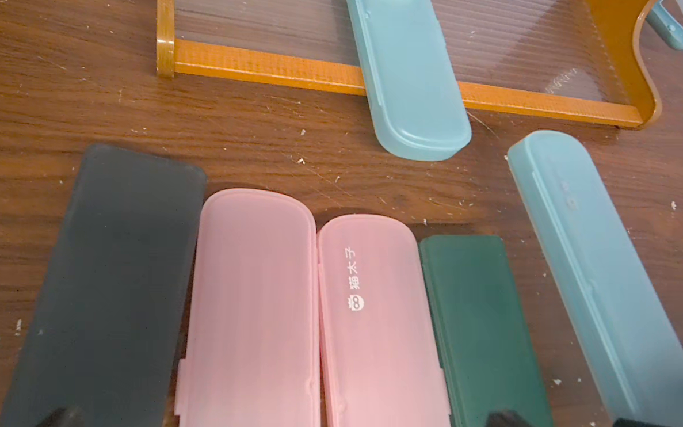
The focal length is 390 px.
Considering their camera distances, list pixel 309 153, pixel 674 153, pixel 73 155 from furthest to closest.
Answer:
pixel 674 153, pixel 309 153, pixel 73 155

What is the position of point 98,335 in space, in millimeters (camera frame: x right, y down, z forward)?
(-117, 55, 176)

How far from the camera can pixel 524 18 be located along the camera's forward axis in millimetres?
459

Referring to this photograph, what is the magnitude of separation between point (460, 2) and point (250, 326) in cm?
38.0

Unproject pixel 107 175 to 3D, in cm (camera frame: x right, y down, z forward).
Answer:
(-13.0, -2.0, 20.0)

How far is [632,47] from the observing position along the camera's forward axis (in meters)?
0.465

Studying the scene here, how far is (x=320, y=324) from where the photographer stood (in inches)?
9.38

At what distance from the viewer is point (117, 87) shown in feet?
0.800

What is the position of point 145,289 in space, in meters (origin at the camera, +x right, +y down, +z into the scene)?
(-0.102, 0.037, 0.190)

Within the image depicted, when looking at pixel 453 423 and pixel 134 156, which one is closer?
pixel 134 156

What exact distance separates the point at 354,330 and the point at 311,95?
0.568 feet

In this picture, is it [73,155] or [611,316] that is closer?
[73,155]

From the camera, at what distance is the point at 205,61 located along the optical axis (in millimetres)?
252

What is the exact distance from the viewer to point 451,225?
0.328 meters

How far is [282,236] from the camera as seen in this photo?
0.789 feet

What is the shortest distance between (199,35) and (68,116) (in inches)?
4.07

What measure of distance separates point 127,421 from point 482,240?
24.7cm

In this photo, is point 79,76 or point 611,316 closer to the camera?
point 79,76

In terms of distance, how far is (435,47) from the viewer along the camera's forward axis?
0.327m

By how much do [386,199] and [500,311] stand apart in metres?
0.106

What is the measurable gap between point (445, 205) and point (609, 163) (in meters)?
0.236

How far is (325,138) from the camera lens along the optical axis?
30.2 cm

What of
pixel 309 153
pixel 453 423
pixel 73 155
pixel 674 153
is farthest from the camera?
pixel 674 153
